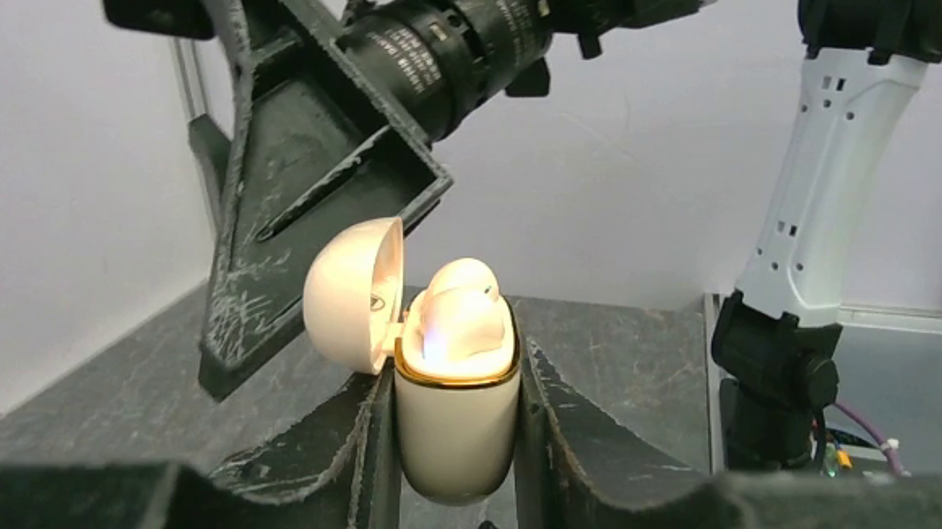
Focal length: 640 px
the cream-white earbud at column 462, row 322 depth from viewpoint: 11 cm
the cream-white charging case at column 457, row 419 camera depth: 10 cm
